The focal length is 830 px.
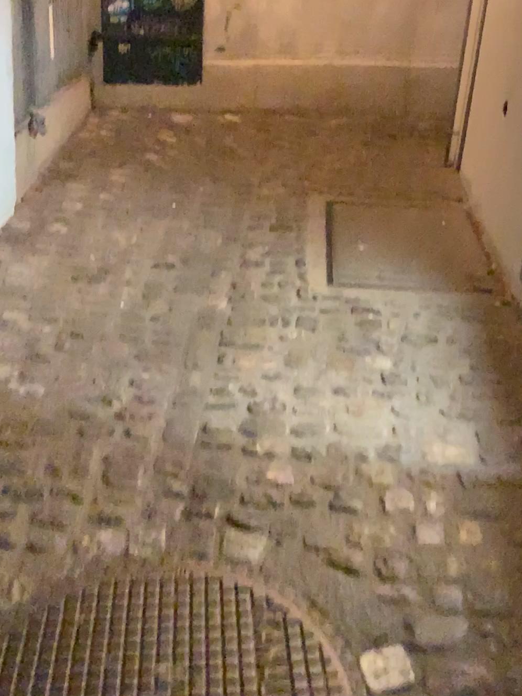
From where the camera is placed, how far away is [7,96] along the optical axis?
3.00m

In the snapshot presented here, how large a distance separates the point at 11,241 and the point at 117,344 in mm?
817

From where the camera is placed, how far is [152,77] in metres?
4.72

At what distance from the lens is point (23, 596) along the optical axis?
1.68m

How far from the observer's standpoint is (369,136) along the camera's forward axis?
4.90 m

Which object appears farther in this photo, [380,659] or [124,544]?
[124,544]

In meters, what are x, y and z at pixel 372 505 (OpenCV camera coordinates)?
(0.26, 0.36, 1.93)

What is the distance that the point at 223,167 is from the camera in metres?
4.15

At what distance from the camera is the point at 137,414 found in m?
2.23

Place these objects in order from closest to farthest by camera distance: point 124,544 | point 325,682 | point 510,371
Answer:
point 325,682 < point 124,544 < point 510,371

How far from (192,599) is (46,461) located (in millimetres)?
557

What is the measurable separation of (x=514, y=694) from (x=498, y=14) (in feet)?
9.44

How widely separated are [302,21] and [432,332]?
9.63 feet

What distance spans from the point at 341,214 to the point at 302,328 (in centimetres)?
109

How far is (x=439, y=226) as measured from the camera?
353cm

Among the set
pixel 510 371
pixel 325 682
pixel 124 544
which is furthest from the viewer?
pixel 510 371

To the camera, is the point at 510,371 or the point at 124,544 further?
the point at 510,371

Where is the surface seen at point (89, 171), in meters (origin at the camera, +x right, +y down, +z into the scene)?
(-0.80, -0.83, 3.90)

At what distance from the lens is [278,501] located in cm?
194

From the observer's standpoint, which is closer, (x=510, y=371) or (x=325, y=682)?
(x=325, y=682)

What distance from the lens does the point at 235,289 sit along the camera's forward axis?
291 centimetres

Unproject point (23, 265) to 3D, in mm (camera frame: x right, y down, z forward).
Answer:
(-825, -287, 2914)

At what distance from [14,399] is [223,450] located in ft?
1.90
